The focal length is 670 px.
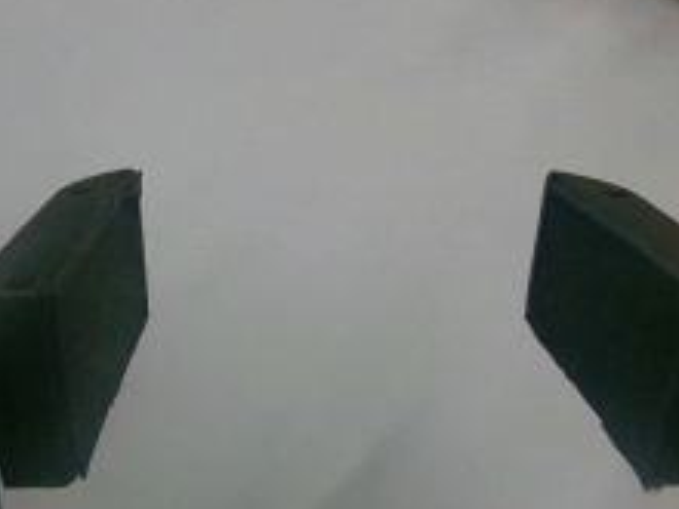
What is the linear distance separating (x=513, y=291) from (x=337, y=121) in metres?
0.09

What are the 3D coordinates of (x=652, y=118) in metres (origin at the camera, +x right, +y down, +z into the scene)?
(0.115, -0.050, 0.253)

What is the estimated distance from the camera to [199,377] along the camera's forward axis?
0.17 m

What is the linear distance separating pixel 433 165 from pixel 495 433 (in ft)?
0.31

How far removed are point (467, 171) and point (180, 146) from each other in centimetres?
9.6

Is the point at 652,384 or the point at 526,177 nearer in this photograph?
the point at 652,384

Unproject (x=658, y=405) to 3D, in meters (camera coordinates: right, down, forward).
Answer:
(0.038, 0.018, 0.081)

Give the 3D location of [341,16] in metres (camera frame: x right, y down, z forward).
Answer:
(0.000, -0.099, 0.278)

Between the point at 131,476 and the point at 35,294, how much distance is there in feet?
0.31

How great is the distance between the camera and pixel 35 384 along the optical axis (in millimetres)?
73

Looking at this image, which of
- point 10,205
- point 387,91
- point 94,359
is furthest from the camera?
point 387,91

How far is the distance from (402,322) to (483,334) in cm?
2.2

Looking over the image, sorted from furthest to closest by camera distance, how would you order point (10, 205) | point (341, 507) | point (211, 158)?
point (211, 158), point (10, 205), point (341, 507)

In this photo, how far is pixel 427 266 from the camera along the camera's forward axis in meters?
0.20

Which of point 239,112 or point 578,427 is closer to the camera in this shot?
point 578,427

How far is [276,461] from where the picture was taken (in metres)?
0.16

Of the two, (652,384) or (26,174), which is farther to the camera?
(26,174)

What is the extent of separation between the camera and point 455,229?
0.684 feet

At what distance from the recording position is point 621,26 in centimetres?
29.3

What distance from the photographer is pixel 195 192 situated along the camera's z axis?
208 mm

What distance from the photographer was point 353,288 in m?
0.19

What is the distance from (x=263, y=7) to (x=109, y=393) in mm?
226

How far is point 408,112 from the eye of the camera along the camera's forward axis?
0.796 feet
